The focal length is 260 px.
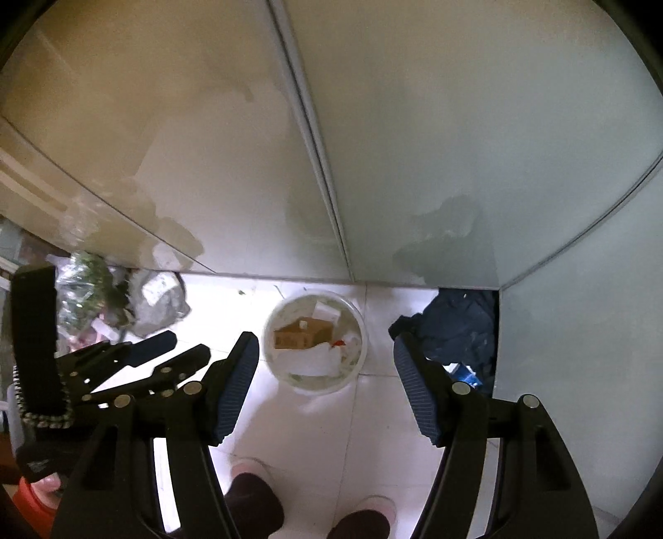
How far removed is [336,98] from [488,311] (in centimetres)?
55.9

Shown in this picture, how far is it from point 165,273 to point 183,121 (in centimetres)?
67.8

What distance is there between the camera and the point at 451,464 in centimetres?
4.2

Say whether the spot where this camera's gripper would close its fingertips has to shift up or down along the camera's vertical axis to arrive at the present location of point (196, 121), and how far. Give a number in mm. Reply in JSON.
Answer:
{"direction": "up", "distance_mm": 149}

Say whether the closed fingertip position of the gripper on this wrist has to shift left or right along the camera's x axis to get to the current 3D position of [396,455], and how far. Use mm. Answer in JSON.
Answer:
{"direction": "right", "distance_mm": 156}

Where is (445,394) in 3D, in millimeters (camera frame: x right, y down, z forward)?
(38, 38, 68)

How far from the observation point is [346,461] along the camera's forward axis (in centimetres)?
45.4

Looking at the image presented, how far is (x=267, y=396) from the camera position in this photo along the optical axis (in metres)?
0.533

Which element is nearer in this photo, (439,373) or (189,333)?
(439,373)

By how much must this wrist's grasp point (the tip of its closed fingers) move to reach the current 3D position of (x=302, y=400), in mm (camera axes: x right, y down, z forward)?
(-50, 239, 388)

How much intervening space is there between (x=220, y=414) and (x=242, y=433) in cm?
58.8

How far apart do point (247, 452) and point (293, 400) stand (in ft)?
0.642

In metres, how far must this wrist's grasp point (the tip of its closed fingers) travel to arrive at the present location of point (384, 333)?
0.435

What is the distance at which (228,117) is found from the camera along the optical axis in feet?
0.477

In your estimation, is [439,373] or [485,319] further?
[485,319]

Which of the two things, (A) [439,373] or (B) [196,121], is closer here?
(A) [439,373]

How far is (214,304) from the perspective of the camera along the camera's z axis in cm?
68.0

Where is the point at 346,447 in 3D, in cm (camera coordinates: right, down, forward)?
(4.8, 37.4, 46.5)

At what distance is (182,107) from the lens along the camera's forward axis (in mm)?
130

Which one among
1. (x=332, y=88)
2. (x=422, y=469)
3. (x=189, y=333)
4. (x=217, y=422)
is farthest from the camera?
(x=189, y=333)

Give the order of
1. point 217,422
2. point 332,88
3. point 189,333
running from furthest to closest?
point 189,333, point 332,88, point 217,422

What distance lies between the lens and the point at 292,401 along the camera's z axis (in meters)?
0.520

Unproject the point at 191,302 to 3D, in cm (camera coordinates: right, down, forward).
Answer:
(-40.2, 8.1, 69.9)

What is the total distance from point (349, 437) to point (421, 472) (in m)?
0.195

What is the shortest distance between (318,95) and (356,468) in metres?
0.628

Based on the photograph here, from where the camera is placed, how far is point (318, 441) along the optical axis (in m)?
0.480

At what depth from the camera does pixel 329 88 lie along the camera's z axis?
0.122 meters
